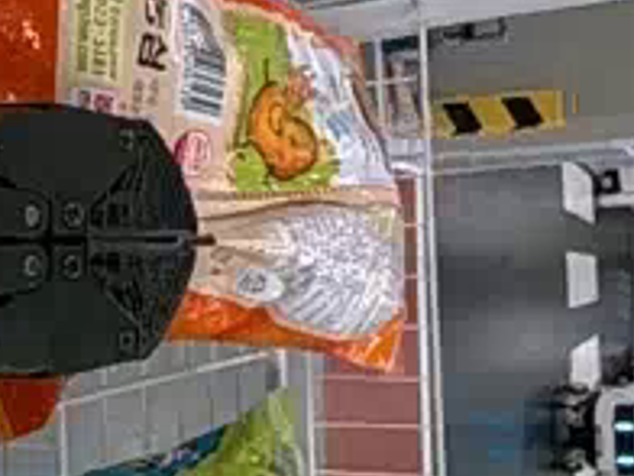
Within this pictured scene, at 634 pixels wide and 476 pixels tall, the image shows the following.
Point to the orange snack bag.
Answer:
(295,131)

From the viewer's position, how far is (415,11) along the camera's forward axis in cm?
37.0

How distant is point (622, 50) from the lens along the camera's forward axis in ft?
6.032

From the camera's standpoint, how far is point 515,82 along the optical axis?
6.583 feet

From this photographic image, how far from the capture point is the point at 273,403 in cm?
35.7

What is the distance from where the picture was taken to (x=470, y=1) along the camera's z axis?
0.353 meters
